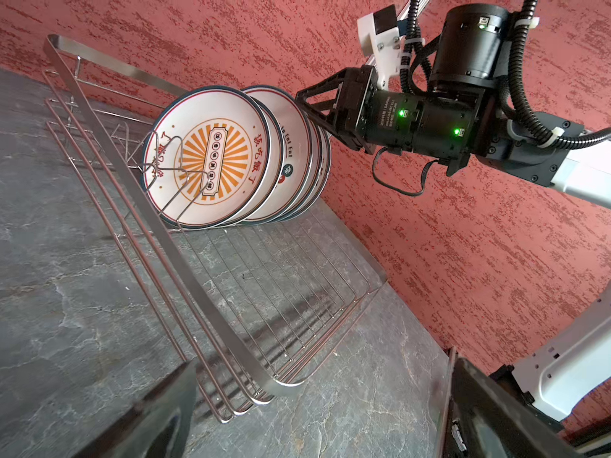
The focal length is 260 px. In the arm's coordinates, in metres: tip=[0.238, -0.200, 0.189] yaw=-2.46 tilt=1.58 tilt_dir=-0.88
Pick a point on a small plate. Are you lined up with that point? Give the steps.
Small plate: at (280, 102)
Where the gripper would land, going straight down: below the image
Offset right in the image ~ -0.094 m
Offset up in the image ~ 0.353 m
Image right, in the arm's axes = (cos(yaw), sin(yaw)) = (cos(-2.46), sin(-2.46)) = (-0.777, -0.630)
Image up, in the arm's axes = (-sin(yaw), cos(yaw)) = (0.630, -0.777)
Move = offset right * image right + offset up * image up = -0.094 * (-0.777, -0.630) + 0.353 * (0.630, -0.777) = (0.295, -0.215) m
Target = tip + move = (0.238, -0.200) + (0.295, -0.215) = (0.533, -0.415) m
Length of the move = sqrt(0.295**2 + (-0.215)**2) = 0.365 m
Lined up (within 0.02 m)? 0.365 >= 0.02, so no
